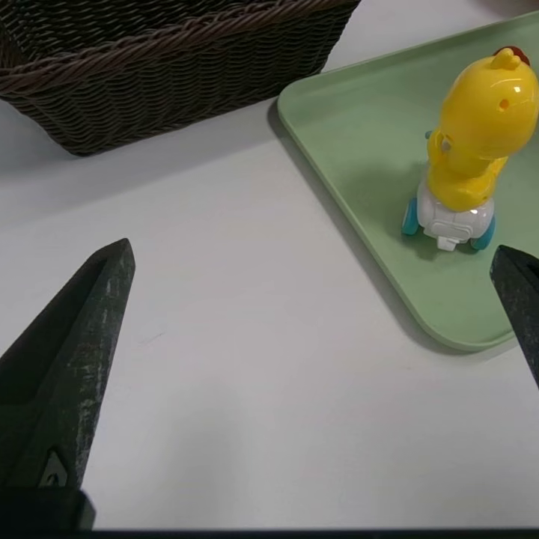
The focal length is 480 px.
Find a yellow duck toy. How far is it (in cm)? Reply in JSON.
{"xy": [492, 102], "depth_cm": 24.2}
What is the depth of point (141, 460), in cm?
25.7
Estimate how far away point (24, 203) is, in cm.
35.7
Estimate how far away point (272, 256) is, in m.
0.327
